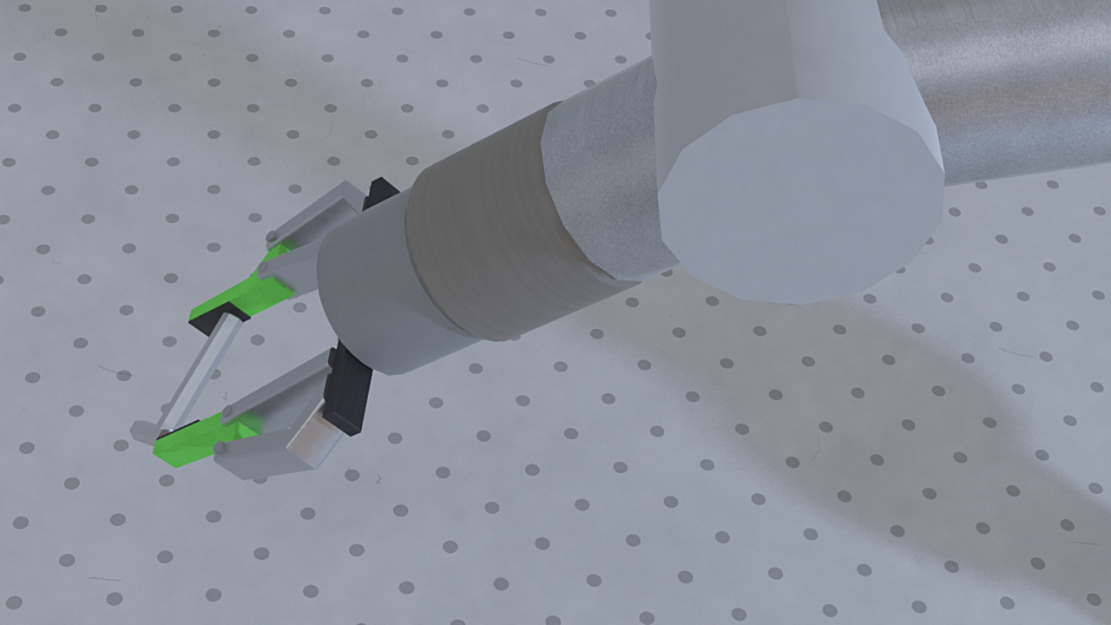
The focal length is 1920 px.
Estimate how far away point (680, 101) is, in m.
0.535
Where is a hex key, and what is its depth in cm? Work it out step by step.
Location: (191, 383)
Endpoints: (142, 442), (241, 322)
Apparent size = √((241 − 142)² + (442 − 322)²) = 156 px
True size ≈ 5.8 cm
Distance = focal length × true size ÷ apparent size = 1920 × 5.8 ÷ 156 = 71.4 cm
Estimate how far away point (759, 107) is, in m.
0.511
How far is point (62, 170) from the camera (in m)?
1.050
